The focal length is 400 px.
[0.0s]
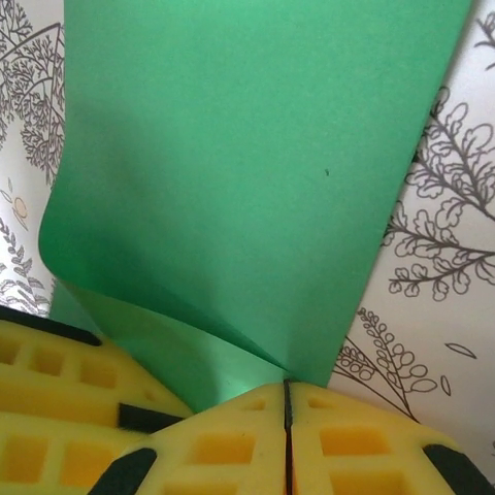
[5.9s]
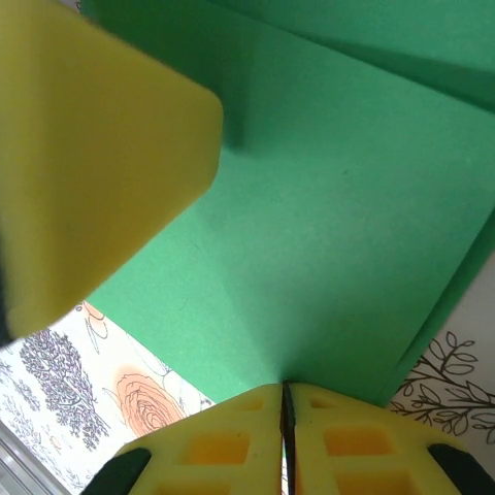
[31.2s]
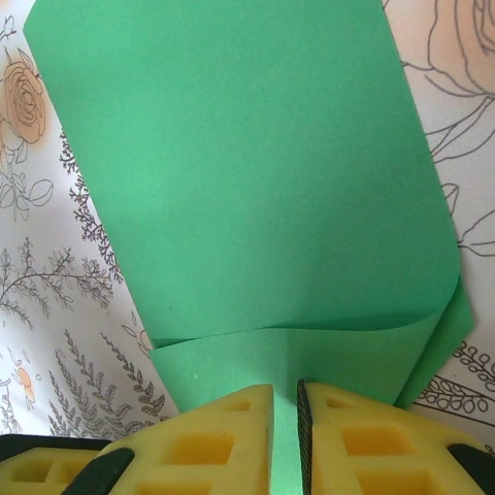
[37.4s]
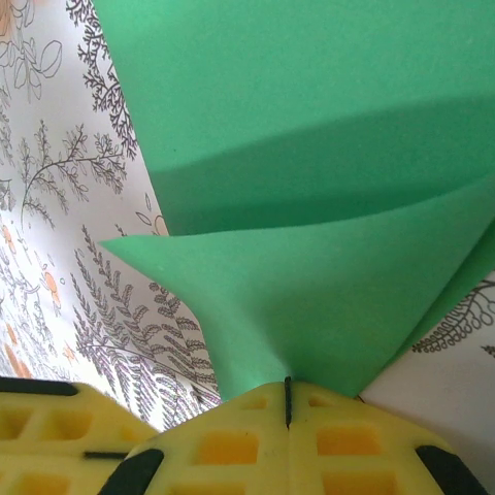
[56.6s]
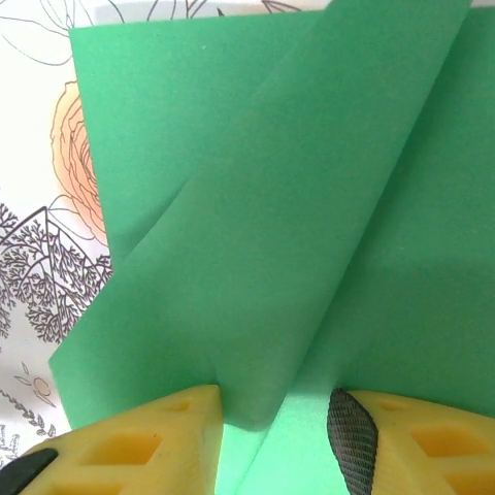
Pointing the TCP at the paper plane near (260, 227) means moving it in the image up.
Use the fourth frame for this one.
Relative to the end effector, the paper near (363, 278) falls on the right.
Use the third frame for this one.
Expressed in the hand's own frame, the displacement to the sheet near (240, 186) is 1.0 centimetres to the left, 4.6 centimetres up and 1.7 centimetres forward.
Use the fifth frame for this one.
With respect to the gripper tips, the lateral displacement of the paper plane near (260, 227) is 0.6 centimetres to the left.
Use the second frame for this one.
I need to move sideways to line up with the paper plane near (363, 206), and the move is 1.2 centimetres to the right.
